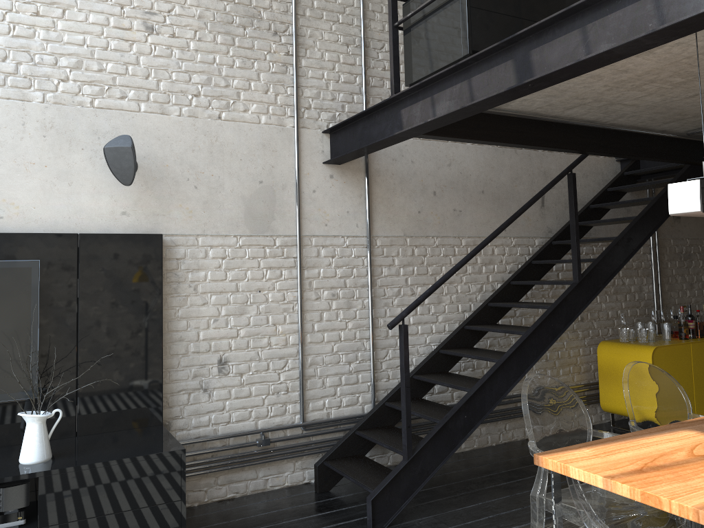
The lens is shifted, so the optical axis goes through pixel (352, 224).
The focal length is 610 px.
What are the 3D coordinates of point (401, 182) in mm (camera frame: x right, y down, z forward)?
(393, -331, 4801)

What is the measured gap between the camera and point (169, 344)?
12.7 feet

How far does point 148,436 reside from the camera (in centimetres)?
346

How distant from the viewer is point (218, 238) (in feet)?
13.4

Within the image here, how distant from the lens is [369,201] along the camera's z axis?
4612mm

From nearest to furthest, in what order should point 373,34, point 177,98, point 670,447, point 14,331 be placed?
1. point 670,447
2. point 14,331
3. point 177,98
4. point 373,34

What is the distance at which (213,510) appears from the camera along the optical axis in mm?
3781

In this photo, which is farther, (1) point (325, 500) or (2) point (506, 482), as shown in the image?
(2) point (506, 482)

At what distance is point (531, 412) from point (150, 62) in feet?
10.1

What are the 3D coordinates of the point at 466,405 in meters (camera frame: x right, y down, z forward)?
(0.71, 1.13, 3.79)

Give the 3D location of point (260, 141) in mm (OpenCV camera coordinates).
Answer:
(-643, -578, 4265)

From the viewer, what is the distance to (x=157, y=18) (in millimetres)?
3998

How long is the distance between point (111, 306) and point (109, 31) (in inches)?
68.2

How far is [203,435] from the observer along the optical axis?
154 inches

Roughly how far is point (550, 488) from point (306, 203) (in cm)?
253

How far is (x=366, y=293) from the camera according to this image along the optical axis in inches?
180

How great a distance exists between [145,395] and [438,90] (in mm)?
2499

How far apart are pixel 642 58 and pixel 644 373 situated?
63.3 inches

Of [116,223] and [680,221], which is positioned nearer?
[116,223]

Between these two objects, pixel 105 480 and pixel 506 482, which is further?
pixel 506 482

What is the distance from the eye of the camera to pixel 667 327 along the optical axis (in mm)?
5420

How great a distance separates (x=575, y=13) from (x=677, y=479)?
70.4 inches

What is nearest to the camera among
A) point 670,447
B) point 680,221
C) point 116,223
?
point 670,447
